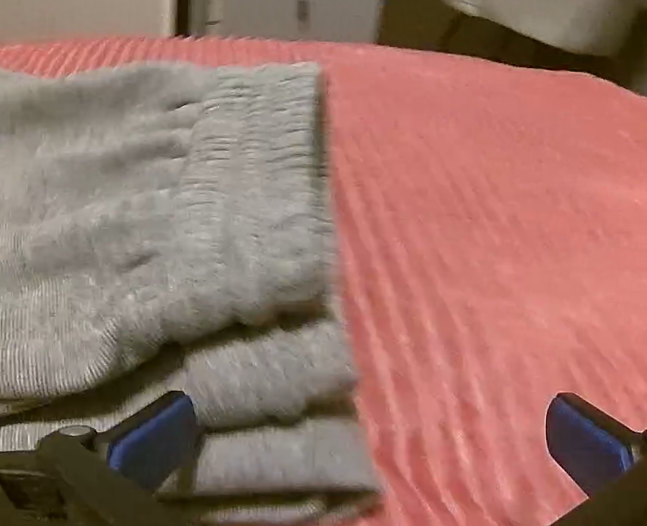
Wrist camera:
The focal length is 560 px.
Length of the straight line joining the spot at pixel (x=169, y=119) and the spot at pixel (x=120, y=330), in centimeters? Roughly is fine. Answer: 11 cm
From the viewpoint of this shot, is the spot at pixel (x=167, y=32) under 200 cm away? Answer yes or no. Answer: yes
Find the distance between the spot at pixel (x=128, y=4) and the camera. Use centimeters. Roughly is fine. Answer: 150 cm
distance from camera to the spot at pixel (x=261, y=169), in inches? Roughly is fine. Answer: 7 in
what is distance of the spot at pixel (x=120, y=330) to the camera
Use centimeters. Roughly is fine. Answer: 15 cm
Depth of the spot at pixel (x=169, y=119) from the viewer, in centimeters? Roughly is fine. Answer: 22 cm
